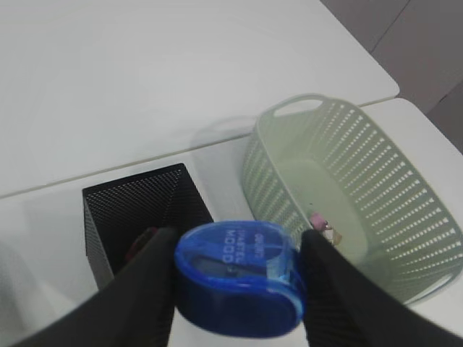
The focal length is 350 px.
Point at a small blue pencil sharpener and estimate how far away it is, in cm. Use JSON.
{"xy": [240, 285], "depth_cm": 9.0}
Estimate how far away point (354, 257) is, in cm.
38.9
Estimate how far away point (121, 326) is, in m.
0.067
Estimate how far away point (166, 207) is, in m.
0.307
